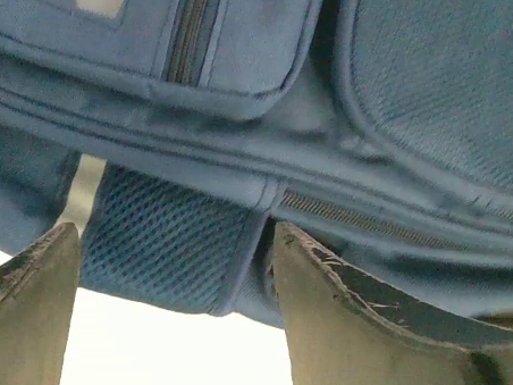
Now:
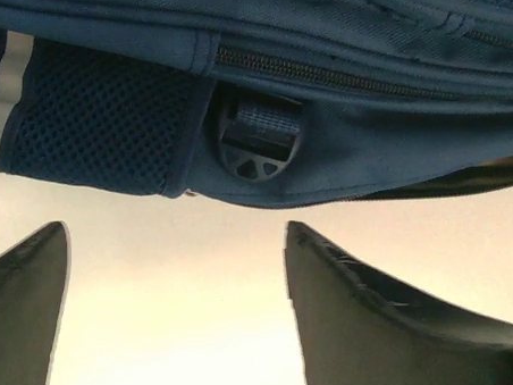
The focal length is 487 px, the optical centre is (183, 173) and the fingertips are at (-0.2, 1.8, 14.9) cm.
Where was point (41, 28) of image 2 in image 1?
[127, 159]
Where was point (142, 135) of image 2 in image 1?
[199, 262]
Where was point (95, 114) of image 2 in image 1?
[158, 238]
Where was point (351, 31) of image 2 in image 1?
[399, 189]
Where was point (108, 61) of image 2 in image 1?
[173, 190]
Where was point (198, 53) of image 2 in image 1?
[265, 194]
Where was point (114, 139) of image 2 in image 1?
[173, 263]
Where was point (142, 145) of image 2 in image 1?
[198, 271]
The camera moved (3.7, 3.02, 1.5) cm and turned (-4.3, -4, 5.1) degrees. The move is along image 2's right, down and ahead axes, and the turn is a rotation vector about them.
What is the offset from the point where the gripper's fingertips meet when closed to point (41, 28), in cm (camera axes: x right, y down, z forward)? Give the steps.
In image 1: (127, 159)
Lens distortion: small
Corrected for the turn = (127, 159) rotated by (4.3, 4, -5.1) degrees = (158, 126)
Disparity in x = 158 - 41 = 117 px
Pixels from centre = 158 - 183 = -25 px
Depth = (focal length × move right - pixels from centre × move ahead) / disparity = (487 × 3.7 - (-25) × 1.5) / 117 = (1801.9 - (-37.5)) / 117 = 1839.4 / 117 = 15.7 cm
Right of the camera = (x - centre x) × depth / focal length = (41 - 183) × 15.7 / 487 = -4.6 cm
Down from the camera = (y - centre y) × depth / focal length = (28 - 173) × 15.7 / 487 = -4.7 cm
From the fingertips = (right, down, depth) - fingertips = (-4.6, -4.7, 15.7) - (-0.2, 1.8, 14.9) = (-4.4, -6.5, 0.8) cm
Between the fingers? no
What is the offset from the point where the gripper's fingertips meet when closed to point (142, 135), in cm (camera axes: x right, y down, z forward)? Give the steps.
In image 1: (199, 262)
Lens distortion: small
Corrected for the turn = (199, 262) rotated by (4.3, 4, -5.1) degrees = (239, 222)
Disparity in x = 239 - 142 = 97 px
Pixels from centre = 239 - 183 = 56 px
Depth = (focal length × move right - pixels from centre × move ahead) / disparity = (487 × 3.7 - 56 × 1.5) / 97 = (1801.9 - 84) / 97 = 1717.9 / 97 = 17.7 cm
Right of the camera = (x - centre x) × depth / focal length = (142 - 183) × 17.7 / 487 = -1.5 cm
Down from the camera = (y - centre y) × depth / focal length = (135 - 173) × 17.7 / 487 = -1.4 cm
From the fingertips = (right, down, depth) - fingertips = (-1.5, -1.4, 17.7) - (-0.2, 1.8, 14.9) = (-1.3, -3.2, 2.8) cm
Between the fingers? no
